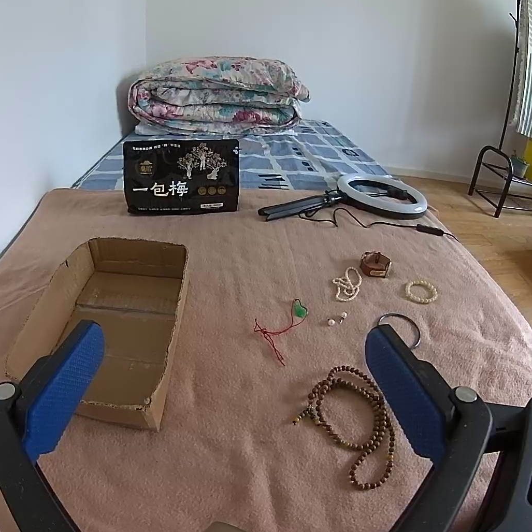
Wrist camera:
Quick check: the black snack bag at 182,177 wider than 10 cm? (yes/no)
yes
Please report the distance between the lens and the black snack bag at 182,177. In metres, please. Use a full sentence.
The camera is separated from the black snack bag at 182,177 by 0.632 m.
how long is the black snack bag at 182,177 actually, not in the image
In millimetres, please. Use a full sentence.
The estimated length of the black snack bag at 182,177 is 238 mm.
